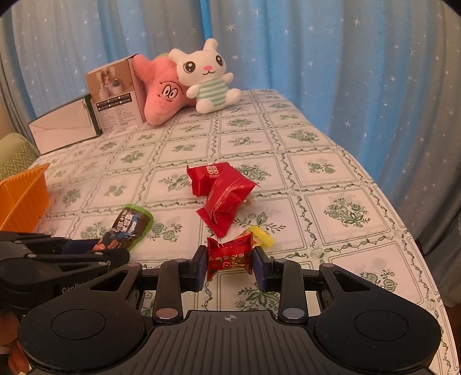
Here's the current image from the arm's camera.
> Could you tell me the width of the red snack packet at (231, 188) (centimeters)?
approx. 3.3 centimeters
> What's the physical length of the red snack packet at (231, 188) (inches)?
approx. 2.5 inches
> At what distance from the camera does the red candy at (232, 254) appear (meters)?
approx. 0.139 meters
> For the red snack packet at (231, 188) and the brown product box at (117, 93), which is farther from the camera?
the brown product box
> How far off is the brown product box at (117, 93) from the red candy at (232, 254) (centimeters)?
approx. 51.8 centimeters
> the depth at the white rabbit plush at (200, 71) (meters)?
approx. 0.413 meters
